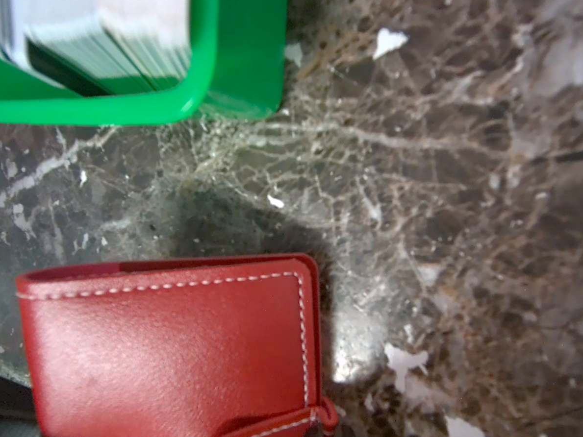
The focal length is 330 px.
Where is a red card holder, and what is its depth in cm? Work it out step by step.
Location: (173, 351)
Endpoints: (36, 411), (321, 391)
Size in pixels = sqrt((321 - 36)^2 + (411 - 391)^2) = 286 px
Physical size: about 7.3 cm
Depth = focal length * physical size / size in pixels = 330 * 7.3 / 286 = 8.4 cm
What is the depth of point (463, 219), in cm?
8.2
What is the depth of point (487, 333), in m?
0.08
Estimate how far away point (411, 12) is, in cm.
8.2
